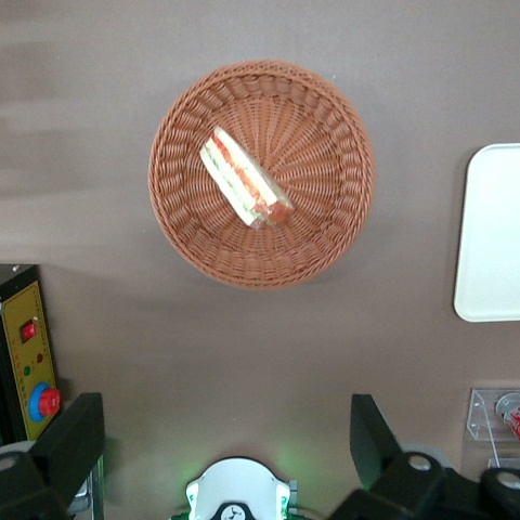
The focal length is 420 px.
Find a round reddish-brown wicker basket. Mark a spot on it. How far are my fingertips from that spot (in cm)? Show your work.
Where the fingertips would meet: at (230, 400), depth ~ 16.3 cm
Round reddish-brown wicker basket: at (286, 116), depth ~ 55.8 cm
Forward = object depth - fingertip depth = 55.8 - 16.3 = 39.5 cm
Right of the fingertips ~ 4.5 cm
Down from the fingertips ~ -25.1 cm
Total distance = sqrt(forward**2 + right**2 + down**2) = sqrt(39.5**2 + 4.5**2 + (-25.1)**2) = 47.0 cm
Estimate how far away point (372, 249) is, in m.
0.626
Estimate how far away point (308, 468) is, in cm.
75.3
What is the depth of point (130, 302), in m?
0.662
